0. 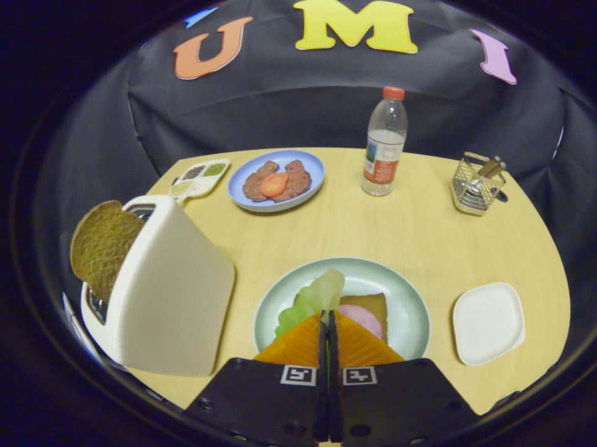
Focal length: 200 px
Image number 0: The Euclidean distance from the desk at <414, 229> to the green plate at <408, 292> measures 5.5 in.
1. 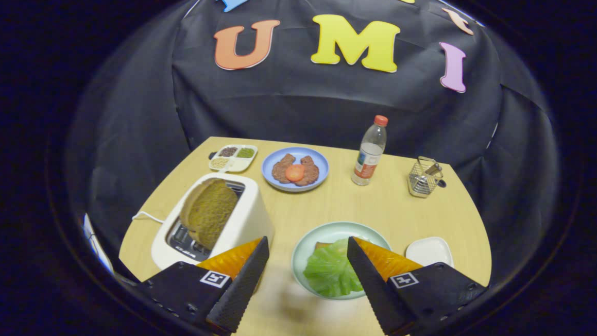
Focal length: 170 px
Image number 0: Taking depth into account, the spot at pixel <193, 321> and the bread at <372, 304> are 8.0 in apart.
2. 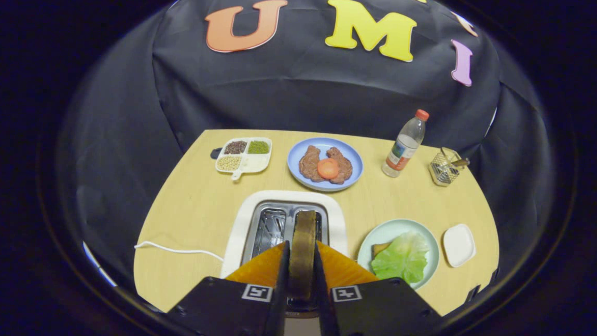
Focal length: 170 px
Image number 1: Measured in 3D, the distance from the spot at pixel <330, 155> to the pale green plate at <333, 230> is 13.8 in.
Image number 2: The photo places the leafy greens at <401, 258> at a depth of 9.0 in.
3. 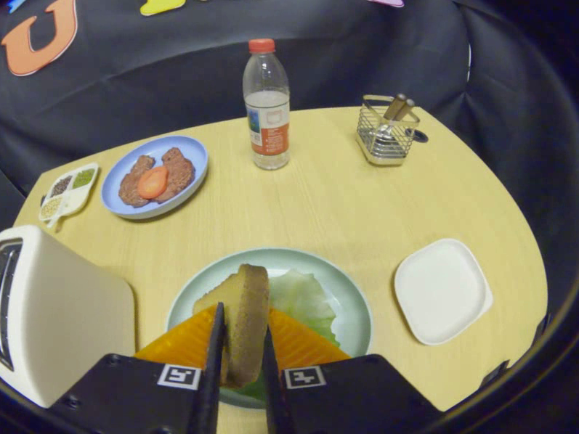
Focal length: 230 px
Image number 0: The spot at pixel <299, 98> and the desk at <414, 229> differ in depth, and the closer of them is the desk at <414, 229>.
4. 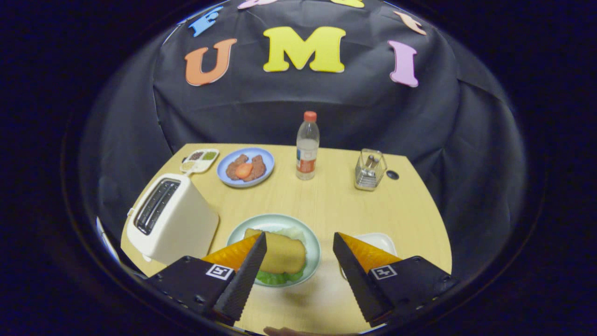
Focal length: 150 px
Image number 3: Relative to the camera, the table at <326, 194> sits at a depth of 13.8 in.
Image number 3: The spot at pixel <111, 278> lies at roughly 7.1 in from the camera.
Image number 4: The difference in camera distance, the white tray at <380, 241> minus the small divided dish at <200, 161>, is -8.5 in.
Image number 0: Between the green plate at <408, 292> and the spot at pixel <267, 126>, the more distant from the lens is the spot at pixel <267, 126>.
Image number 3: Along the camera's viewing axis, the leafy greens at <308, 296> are 8.8 in out.
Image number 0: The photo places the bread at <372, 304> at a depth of 7.9 in.
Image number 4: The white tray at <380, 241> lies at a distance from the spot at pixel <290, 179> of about 13.7 in.
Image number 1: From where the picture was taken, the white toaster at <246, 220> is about 7.8 in away.
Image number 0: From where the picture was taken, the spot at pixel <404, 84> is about 14.9 in away.
